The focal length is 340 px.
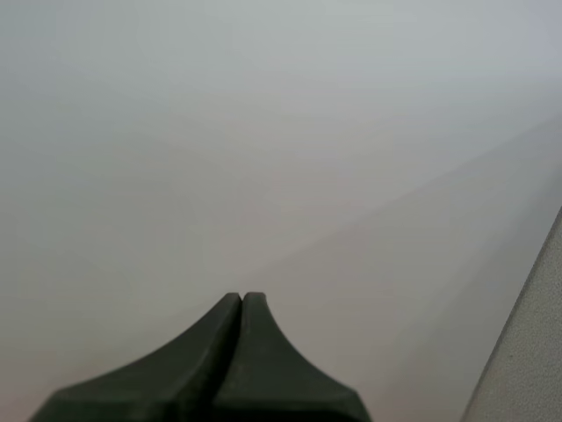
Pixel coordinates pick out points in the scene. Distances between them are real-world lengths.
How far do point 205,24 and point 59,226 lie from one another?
29.2 cm

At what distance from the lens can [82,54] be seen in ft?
1.096

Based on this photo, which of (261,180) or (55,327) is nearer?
(261,180)

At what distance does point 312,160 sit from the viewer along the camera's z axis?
394 mm

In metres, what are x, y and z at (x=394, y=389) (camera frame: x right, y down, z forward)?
(0.187, 0.293, 0.565)

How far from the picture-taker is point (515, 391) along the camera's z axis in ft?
1.618

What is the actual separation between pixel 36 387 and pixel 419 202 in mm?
631

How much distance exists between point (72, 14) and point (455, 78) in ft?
1.285

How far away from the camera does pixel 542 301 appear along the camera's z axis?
1.527 ft

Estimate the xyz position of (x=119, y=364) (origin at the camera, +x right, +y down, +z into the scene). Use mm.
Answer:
(-250, 229, 516)

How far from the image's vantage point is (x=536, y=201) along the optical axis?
1.416 ft

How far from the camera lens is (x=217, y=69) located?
34.7cm

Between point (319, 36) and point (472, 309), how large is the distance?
43.3cm

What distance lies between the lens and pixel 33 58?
1.091 feet

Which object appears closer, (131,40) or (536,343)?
(131,40)

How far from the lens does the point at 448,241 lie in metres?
0.449

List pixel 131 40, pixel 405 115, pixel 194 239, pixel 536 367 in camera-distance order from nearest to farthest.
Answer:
1. pixel 131 40
2. pixel 405 115
3. pixel 194 239
4. pixel 536 367

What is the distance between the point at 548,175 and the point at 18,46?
0.602 metres

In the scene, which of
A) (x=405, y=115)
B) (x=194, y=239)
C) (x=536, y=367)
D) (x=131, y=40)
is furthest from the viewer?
(x=536, y=367)

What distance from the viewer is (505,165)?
16.10 inches

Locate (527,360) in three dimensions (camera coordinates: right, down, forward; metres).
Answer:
(0.347, 0.208, 0.479)

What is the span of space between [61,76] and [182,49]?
4.98 inches

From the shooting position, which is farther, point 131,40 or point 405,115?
point 405,115
